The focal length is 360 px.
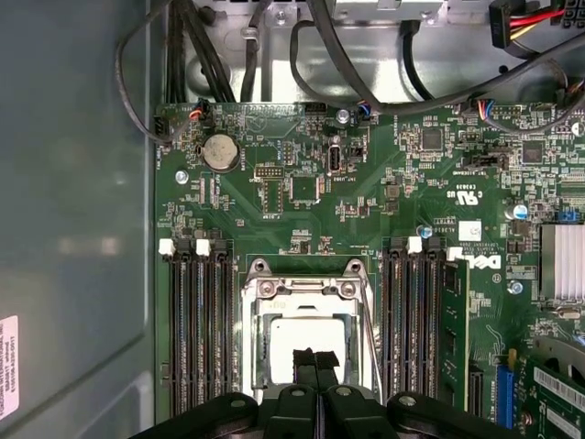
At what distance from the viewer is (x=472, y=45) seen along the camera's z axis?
224mm

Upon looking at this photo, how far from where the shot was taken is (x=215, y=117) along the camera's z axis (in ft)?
0.703

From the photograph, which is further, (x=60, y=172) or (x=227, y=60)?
(x=227, y=60)

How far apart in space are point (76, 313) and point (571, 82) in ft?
0.930

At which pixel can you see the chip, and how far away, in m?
(293, 331), 0.203 m

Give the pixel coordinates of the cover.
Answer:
(306, 312)

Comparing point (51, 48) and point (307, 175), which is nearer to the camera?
point (51, 48)

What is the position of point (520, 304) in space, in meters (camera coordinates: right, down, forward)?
(0.132, 0.050, 0.208)

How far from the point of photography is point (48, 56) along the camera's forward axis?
0.130 m

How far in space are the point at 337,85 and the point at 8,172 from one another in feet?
0.579

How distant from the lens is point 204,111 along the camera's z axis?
19.8 centimetres

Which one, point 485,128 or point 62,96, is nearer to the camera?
point 62,96

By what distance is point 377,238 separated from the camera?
21.1cm

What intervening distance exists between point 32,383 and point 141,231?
0.098 metres

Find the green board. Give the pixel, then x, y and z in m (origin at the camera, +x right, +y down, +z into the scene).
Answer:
(274, 183), at (-0.010, -0.021, 0.213)

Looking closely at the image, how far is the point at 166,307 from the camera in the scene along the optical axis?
0.213 meters

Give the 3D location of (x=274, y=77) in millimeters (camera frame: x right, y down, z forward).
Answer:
(-11, -89, 227)

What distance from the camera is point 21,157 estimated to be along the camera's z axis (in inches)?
4.61

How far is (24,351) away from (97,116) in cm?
10.0

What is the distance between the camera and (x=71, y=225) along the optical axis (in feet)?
0.466
